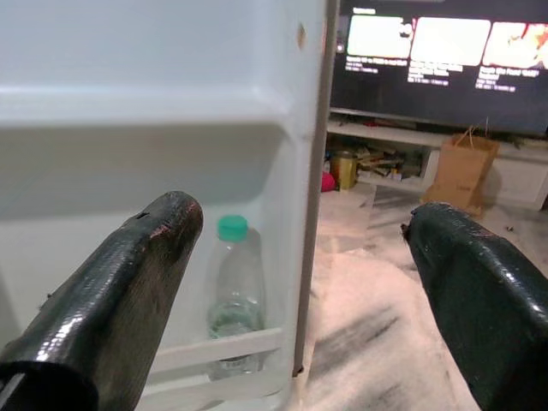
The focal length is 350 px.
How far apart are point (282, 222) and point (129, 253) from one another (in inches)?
10.66

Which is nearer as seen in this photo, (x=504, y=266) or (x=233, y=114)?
(x=504, y=266)

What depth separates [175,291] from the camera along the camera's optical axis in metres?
0.086

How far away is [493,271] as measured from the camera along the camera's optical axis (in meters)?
0.066

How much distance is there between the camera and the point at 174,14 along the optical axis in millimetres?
269

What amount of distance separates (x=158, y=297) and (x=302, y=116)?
23.0cm

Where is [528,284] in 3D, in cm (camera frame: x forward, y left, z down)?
(6.2, -4.7, 1.5)

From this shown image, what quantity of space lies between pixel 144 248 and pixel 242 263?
0.309 m

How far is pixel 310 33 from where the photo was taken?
0.845ft

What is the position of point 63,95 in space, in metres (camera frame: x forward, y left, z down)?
(0.258, 0.159, -0.082)

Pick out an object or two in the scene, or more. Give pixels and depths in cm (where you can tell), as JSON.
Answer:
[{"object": "bottle", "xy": [232, 295], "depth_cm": 38.1}, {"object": "lit screen", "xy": [445, 42]}, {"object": "paper bag", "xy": [458, 167]}]

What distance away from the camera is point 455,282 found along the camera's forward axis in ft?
0.252

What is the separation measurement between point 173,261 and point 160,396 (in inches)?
13.97

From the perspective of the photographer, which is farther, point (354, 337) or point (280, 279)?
point (354, 337)

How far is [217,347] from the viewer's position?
1.189ft

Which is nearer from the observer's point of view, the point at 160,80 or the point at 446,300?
the point at 446,300

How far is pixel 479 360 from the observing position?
70mm

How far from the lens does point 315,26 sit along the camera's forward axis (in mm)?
253
